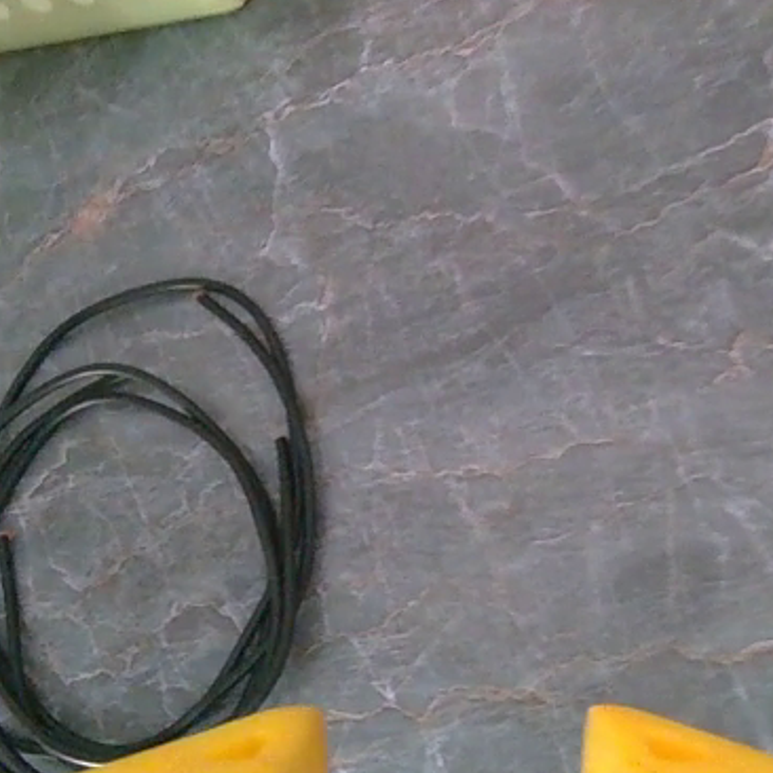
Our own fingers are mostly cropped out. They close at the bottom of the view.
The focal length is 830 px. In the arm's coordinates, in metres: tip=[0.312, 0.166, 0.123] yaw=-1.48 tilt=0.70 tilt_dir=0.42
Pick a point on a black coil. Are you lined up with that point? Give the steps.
Black coil: pixel (121, 535)
Going straight down, the gripper lands at: (577, 672)
Error right in the picture: about -0.124 m
Error up in the picture: about 0.035 m
Picture right, in the arm's axes = (cos(yaw), sin(yaw)) = (cos(-1.48), sin(-1.48)) = (0.091, -0.996)
Picture up, in the arm's axes = (-sin(yaw), cos(yaw)) = (0.996, 0.091)
Move = error right * picture right + error up * picture up = -0.124 * (0.091, -0.996) + 0.035 * (0.996, 0.091) = (0.024, 0.127) m
Target = tip + move = (0.312, 0.166) + (0.024, 0.127) = (0.336, 0.293) m
Distance to move = sqrt(0.024^2 + 0.127^2) = 0.129 m
Lined up (within 0.02 m)? 0.129 >= 0.02, so no
